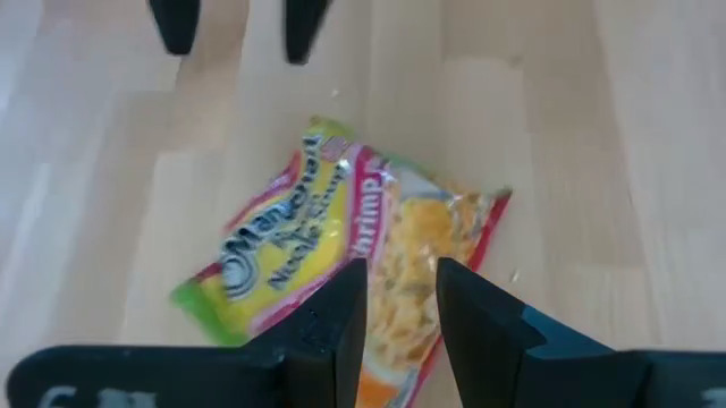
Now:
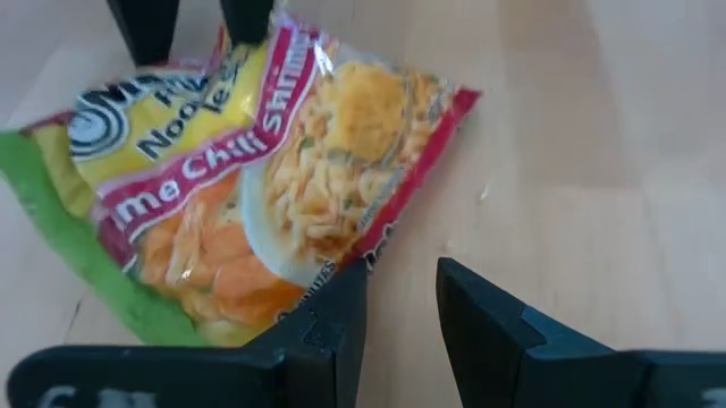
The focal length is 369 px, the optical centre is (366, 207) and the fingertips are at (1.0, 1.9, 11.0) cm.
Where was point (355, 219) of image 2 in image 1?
[427, 333]
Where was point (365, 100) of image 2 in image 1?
[424, 232]
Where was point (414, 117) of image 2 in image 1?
[461, 239]
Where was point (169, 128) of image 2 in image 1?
[286, 267]
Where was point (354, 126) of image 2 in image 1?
[417, 258]
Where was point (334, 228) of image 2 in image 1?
[412, 340]
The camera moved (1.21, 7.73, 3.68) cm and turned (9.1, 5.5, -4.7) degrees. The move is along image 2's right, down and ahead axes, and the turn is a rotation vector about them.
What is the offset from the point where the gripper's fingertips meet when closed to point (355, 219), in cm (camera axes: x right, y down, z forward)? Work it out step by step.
Same point in image 1: (427, 333)
Lens distortion: small
Corrected for the turn = (427, 333) rotated by (-9.1, -5.5, 4.7) degrees = (380, 405)
Parallax in y = 405 - 219 = 186 px
Pixels from centre = 405 - 207 = 198 px
Depth = (focal length × move down - pixels from centre × move ahead) / parallax = (369 × 7.73 - 198 × 3.68) / 186 = (2852.37 - 728.64) / 186 = 2123.73 / 186 = 11.4 cm
Right of the camera = (x - centre x) × depth / focal length = (355 - 366) × 11.4 / 369 = -0.3 cm
Down from the camera = (y - centre y) × depth / focal length = (219 - 207) × 11.4 / 369 = 0.4 cm
Offset = (right, down, depth) - fingertips = (-0.3, 0.4, 11.4) - (1.0, 1.9, 11.0) = (-1.3, -1.5, 0.4) cm
Between the fingers? maybe
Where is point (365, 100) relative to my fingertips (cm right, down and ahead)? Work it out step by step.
Same point in image 1: (424, 232)
Lens distortion: small
Corrected for the turn = (424, 232) rotated by (-9.1, -5.5, 4.7) degrees = (384, 295)
Parallax in y = 295 - 100 = 195 px
Pixels from centre = 295 - 207 = 88 px
Depth = (focal length × move down - pixels from centre × move ahead) / parallax = (369 × 7.73 - 88 × 3.68) / 195 = (2852.37 - 323.84) / 195 = 2528.53 / 195 = 13.0 cm
Right of the camera = (x - centre x) × depth / focal length = (365 - 366) × 13.0 / 369 = 0.0 cm
Down from the camera = (y - centre y) × depth / focal length = (100 - 207) × 13.0 / 369 = -3.8 cm
Offset = (right, down, depth) - fingertips = (0.0, -3.8, 13.0) - (1.0, 1.9, 11.0) = (-1.0, -5.7, 2.0) cm
Between the fingers? no
